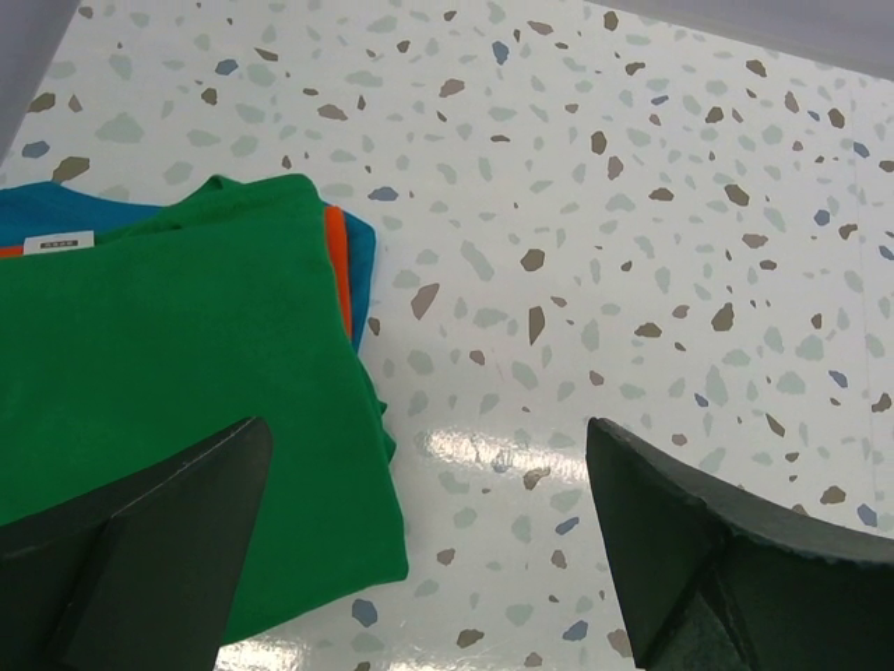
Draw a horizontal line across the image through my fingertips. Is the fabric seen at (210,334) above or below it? above
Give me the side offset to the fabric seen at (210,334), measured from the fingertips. left: 10.6 centimeters
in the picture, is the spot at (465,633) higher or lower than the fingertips lower
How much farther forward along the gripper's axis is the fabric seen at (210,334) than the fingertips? 9.1 centimeters
